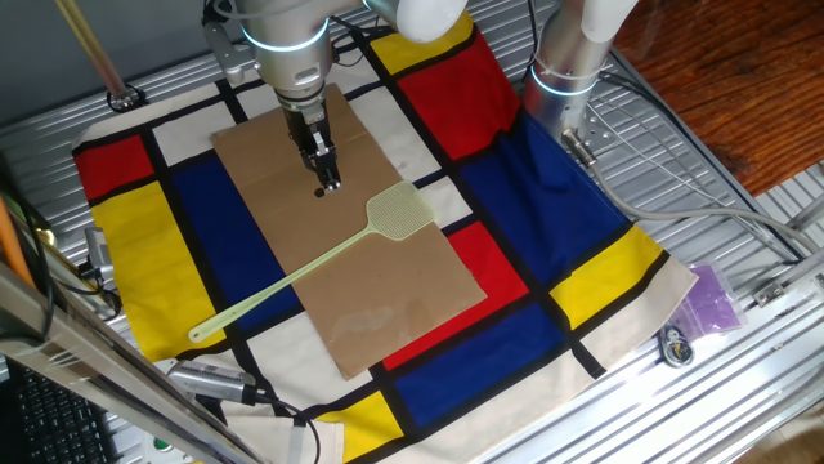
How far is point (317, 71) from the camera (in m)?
0.731
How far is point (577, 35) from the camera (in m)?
0.959
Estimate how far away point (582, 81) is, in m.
1.052
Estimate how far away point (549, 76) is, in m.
1.060
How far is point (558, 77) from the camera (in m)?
1.049
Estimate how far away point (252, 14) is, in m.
0.638
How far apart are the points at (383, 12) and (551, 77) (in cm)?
50.4
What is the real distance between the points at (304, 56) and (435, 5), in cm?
17.5
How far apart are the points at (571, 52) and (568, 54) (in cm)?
0.7
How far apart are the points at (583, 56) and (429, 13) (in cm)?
46.7
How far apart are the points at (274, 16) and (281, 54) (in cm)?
6.1
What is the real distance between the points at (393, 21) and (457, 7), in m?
0.072
